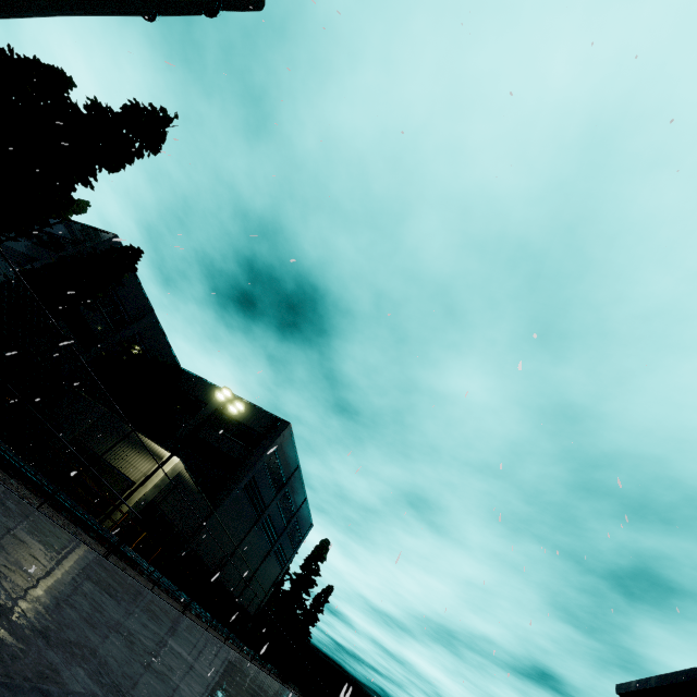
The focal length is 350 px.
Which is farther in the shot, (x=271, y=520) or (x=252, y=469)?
(x=271, y=520)

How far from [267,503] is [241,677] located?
1209 inches

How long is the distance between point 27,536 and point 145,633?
65.1 inches

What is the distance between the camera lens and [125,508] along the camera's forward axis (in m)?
20.4

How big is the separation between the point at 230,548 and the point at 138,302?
2499 centimetres

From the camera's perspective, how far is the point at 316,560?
206ft

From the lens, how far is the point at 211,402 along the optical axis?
36.6 metres

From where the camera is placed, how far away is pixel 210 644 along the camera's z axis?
898 centimetres

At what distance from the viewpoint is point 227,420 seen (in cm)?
3512

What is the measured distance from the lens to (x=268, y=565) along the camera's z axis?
137ft

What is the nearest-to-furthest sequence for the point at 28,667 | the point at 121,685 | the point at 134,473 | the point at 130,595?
the point at 28,667
the point at 121,685
the point at 130,595
the point at 134,473

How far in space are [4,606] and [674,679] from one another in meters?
43.2

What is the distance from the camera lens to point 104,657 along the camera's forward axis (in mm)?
2246

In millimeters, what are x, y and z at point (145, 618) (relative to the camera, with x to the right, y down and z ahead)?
(-2798, 3713, 4801)

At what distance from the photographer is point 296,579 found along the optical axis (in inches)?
2372

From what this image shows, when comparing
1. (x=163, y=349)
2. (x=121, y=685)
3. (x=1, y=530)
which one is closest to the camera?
(x=121, y=685)

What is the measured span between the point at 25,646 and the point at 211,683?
389cm

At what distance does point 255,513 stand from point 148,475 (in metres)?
17.0

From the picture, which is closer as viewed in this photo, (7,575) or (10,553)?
(7,575)

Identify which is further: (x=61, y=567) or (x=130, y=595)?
(x=130, y=595)

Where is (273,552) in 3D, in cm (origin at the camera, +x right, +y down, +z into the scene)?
(-897, 2455, 4191)

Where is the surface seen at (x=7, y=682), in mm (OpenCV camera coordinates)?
(-1183, 1156, 1207)

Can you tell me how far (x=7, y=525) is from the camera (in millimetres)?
3375
